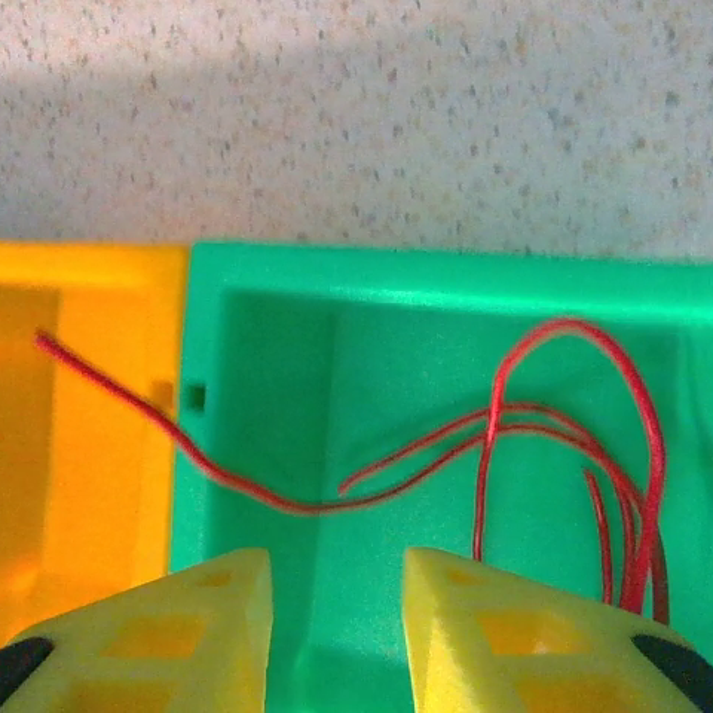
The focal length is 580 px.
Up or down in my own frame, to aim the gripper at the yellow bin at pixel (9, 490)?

Down.

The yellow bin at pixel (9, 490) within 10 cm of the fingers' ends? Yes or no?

No.

